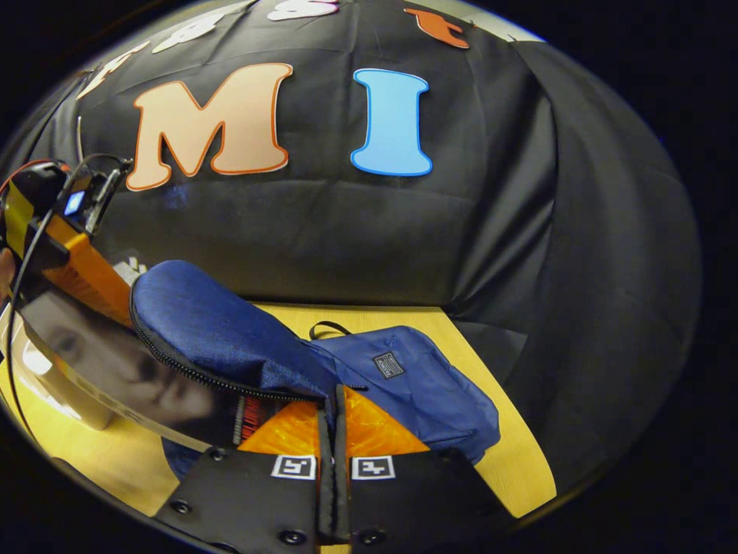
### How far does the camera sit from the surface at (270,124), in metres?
0.356 m.

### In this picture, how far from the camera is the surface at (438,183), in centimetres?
46.6 cm.

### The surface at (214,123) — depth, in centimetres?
31.7 cm.

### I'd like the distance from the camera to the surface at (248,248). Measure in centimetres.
45.9 cm.

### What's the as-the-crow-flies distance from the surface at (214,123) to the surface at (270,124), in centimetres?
11.5 cm.

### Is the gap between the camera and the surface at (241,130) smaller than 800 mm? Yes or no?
Yes.

